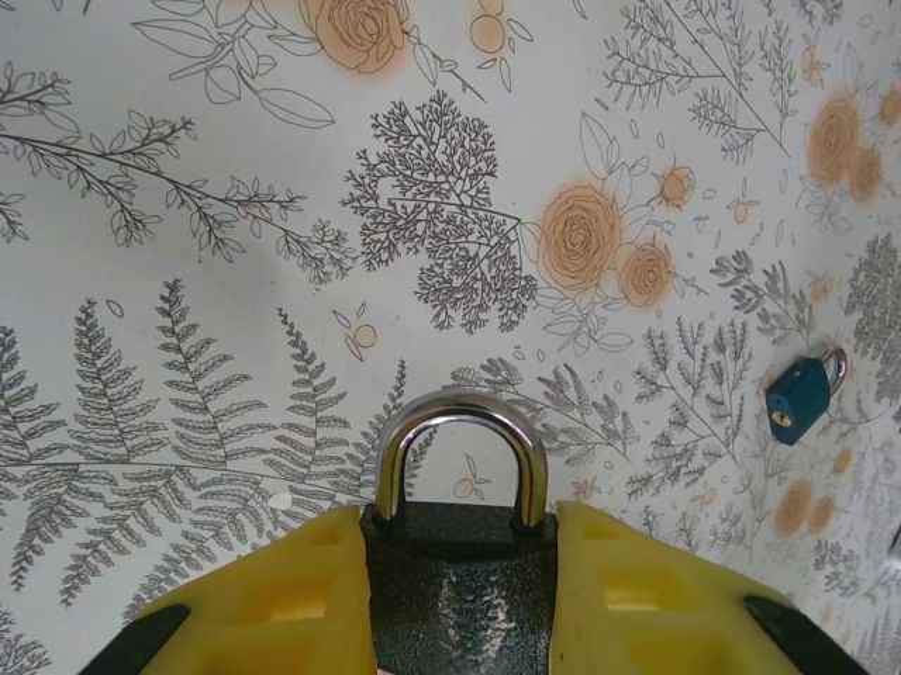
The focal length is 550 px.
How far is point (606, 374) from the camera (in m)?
0.23
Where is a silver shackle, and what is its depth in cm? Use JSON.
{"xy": [442, 407], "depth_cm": 8.3}
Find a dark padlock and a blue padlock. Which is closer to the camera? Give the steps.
Dark padlock: pixel (461, 573), depth ~ 7.8 cm
Blue padlock: pixel (798, 397), depth ~ 29.4 cm
Comparison: 7.8 < 29.4
Closer to the camera: dark padlock
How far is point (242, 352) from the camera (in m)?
0.16
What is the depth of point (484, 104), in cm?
17.6
